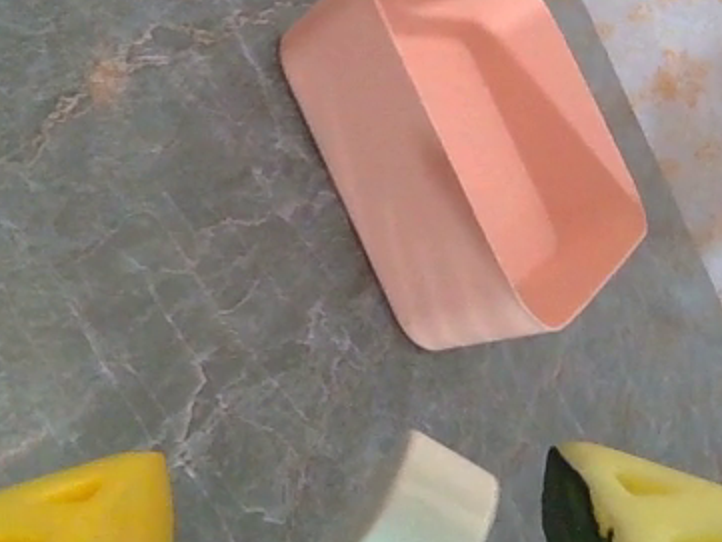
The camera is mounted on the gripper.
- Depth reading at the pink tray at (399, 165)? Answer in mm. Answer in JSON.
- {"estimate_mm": 234}
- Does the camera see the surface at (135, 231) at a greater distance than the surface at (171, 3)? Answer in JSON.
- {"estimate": false}
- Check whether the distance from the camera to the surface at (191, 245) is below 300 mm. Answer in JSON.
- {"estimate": true}
